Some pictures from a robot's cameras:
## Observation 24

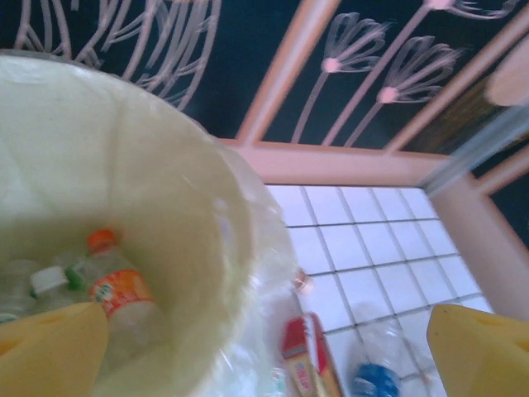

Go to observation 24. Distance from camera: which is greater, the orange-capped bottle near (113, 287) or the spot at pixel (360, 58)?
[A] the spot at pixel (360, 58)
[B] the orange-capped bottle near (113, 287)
A

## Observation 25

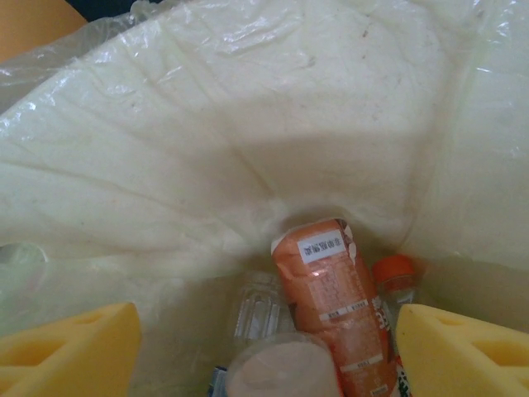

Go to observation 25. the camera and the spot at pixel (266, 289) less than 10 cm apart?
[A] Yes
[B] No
B

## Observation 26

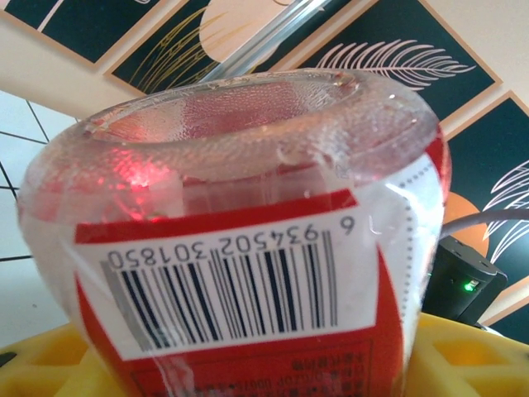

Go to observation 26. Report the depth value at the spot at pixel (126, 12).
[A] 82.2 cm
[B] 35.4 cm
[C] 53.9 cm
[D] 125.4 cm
C

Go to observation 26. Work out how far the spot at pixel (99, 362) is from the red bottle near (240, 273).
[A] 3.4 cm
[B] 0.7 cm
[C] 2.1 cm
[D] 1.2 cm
A

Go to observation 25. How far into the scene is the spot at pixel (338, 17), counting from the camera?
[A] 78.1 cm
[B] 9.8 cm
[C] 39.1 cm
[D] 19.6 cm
B

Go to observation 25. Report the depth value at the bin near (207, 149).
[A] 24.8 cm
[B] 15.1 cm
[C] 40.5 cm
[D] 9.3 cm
B

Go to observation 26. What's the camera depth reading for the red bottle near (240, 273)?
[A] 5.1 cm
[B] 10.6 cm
A

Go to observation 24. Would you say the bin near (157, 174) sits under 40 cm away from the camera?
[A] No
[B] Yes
B

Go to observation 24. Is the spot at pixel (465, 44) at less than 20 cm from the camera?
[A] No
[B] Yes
A

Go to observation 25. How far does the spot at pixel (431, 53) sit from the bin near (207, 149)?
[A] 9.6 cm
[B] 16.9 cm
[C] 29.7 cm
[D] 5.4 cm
A

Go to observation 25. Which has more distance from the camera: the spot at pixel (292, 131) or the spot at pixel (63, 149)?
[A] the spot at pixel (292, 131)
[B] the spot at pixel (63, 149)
A

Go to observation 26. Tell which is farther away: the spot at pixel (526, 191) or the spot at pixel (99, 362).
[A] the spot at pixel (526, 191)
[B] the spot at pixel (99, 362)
A

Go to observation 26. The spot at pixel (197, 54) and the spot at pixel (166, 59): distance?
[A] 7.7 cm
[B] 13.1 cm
A

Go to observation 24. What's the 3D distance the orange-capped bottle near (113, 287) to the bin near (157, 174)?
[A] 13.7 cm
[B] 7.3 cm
A

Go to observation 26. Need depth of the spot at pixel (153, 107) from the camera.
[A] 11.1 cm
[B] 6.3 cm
A

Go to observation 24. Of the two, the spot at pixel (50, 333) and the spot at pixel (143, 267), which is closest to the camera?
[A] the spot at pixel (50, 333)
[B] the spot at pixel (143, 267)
A

